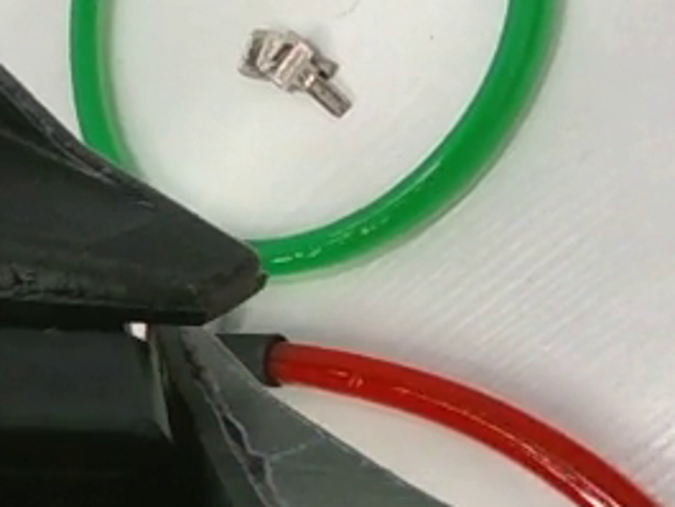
Query: Tell me how far into the scene the surface at [482, 26] sits, measured from the camera. Tell me briefly.
Result: Approximately 14.5 in.
Query: Looking at this photo, would you say the surface at [44, 312] is nearer to the camera than the surface at [500, 408]? Yes or no?
Result: Yes.
Query: Of the surface at [362, 31] and the black block at [34, 403], which one is farther from the camera? Answer in a sentence.
Result: The surface at [362, 31] sits farther back.
Query: Guess how far the surface at [253, 171] is from the lens. Answer in a sentence.
Result: The surface at [253, 171] sits about 15.5 in away.
Query: Distance from camera: which is greater, the surface at [52, 212] or the surface at [411, 286]? Answer in a sentence.
Result: The surface at [411, 286] is the farther one.
Query: Please determine how far apart the surface at [482, 26] and the black block at [34, 403] are. Answer in a sentence.
Result: My estimate is 11.5 in.
